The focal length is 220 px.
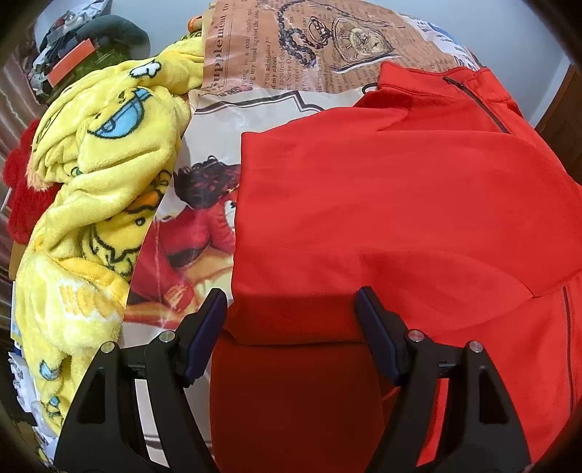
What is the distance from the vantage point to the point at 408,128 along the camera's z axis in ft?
0.610

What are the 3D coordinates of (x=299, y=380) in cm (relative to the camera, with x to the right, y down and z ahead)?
(0.4, 7.0, 9.0)

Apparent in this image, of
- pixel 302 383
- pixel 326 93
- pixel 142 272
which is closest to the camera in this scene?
pixel 302 383

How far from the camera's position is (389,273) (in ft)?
0.377

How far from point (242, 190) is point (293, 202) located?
4.6 cm

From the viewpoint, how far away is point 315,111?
26.5 centimetres

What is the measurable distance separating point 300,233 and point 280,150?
98 millimetres

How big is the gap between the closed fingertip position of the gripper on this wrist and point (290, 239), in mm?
35

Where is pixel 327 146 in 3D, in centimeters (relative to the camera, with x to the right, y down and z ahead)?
(3.5, -8.3, 19.6)

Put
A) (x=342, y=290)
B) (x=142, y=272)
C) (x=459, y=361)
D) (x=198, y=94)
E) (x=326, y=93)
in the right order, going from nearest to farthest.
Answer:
(x=459, y=361) < (x=342, y=290) < (x=142, y=272) < (x=198, y=94) < (x=326, y=93)

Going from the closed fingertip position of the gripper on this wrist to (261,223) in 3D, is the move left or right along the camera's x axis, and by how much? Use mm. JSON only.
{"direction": "left", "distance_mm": 21}

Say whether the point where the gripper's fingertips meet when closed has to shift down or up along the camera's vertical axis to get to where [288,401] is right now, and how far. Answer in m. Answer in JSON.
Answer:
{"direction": "down", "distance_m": 0.043}

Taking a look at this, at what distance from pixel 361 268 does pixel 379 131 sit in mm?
141

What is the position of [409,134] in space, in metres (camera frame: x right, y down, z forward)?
(0.107, -0.090, 0.166)

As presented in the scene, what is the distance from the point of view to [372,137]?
181 millimetres

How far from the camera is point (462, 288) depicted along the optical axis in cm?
9.6

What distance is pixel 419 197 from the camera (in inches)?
5.39

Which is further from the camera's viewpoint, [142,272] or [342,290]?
[142,272]

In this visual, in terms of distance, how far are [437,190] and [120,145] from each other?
0.249m

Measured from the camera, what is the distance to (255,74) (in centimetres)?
25.0

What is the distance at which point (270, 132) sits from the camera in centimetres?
22.3

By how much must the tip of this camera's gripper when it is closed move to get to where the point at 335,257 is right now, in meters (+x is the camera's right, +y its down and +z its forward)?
(0.026, -0.022, -0.003)

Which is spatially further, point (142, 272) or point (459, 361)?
point (142, 272)

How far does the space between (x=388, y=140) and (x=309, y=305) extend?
0.508 feet

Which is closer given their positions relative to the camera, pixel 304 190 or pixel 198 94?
pixel 304 190

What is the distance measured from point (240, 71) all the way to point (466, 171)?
29.7cm

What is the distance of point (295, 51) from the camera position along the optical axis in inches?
9.73
